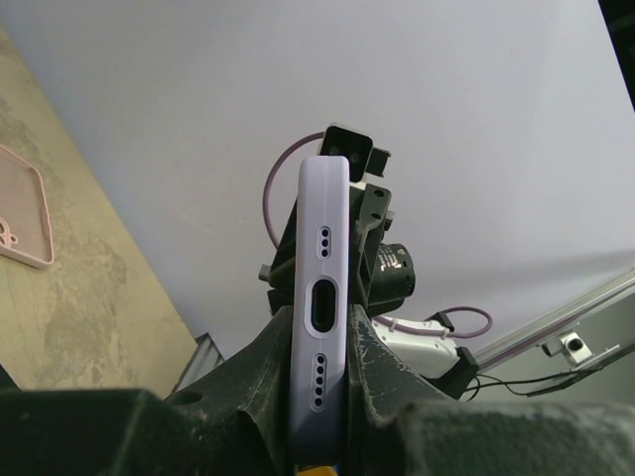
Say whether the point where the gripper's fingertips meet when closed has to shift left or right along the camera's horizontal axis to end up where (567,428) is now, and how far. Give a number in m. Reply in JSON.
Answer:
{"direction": "right", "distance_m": 0.016}

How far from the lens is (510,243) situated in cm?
79.5

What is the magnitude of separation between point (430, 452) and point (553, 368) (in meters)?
0.955

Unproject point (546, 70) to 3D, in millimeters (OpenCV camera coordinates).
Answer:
(412, -301, 738)

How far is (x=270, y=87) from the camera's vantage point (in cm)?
74.2

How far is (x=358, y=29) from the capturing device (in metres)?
0.725

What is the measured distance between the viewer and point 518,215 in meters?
0.785

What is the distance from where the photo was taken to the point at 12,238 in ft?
1.546

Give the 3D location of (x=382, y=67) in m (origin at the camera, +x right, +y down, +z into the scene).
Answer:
(0.114, -0.296, 0.737)

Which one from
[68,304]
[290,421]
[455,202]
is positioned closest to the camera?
[290,421]

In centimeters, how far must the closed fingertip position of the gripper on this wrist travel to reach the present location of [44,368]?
39.8

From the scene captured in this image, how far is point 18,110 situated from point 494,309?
84.9 cm

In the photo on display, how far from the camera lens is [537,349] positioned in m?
0.817

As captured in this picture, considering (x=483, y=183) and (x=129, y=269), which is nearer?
(x=129, y=269)

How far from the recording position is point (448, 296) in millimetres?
812

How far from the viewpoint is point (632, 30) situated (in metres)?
1.999

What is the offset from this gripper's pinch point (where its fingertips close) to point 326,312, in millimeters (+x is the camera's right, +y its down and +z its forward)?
(0, -10, -53)

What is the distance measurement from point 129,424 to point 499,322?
0.890 m

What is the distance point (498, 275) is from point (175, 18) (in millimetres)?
737

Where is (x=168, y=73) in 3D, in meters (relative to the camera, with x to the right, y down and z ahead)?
(-0.250, -0.276, 0.735)

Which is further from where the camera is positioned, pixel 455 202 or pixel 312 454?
pixel 455 202

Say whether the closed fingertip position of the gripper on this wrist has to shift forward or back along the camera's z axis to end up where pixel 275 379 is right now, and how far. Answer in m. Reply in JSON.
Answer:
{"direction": "back", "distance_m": 0.063}

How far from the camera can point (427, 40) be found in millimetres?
729

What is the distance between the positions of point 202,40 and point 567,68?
64.2cm

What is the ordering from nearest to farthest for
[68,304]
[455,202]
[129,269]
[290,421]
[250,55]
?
[290,421], [68,304], [129,269], [250,55], [455,202]

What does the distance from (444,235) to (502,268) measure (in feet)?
0.444

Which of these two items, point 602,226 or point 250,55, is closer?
point 250,55
